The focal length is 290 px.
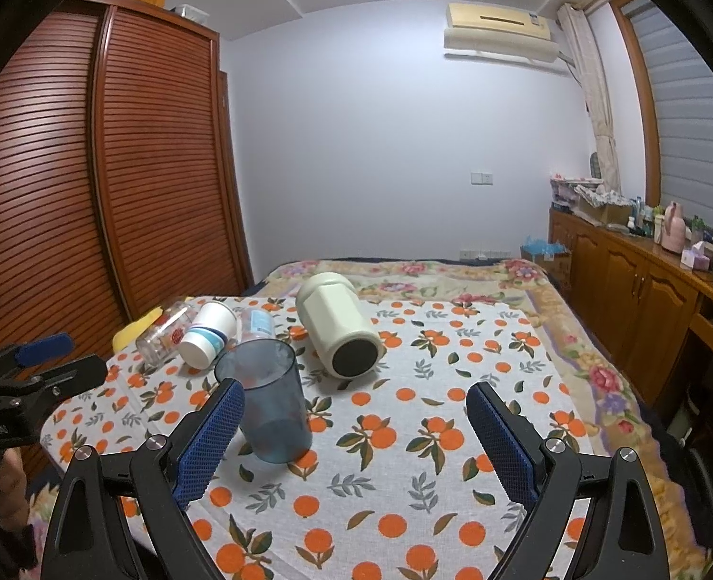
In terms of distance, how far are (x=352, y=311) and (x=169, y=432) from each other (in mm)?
259

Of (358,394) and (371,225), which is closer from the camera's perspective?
(358,394)

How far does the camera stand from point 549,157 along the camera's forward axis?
1.77m

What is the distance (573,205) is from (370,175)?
154.3 centimetres

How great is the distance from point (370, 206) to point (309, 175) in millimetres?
554

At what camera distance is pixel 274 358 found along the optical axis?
0.724 feet

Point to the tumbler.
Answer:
(268,404)

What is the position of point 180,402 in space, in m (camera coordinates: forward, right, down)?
(0.296, -0.217, 0.137)

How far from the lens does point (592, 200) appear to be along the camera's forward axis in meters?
1.24

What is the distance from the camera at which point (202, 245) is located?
117.0 centimetres

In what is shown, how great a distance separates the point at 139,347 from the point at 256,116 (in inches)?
92.83

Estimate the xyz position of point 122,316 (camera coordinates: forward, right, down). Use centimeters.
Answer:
(75.8, -79.7, 8.1)

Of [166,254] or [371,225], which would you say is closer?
[166,254]

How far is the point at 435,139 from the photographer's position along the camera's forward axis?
1.93m

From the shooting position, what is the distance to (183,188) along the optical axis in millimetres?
1019

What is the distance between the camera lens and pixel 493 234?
6.981 feet

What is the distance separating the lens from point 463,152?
1.93m

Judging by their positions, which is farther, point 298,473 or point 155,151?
point 155,151
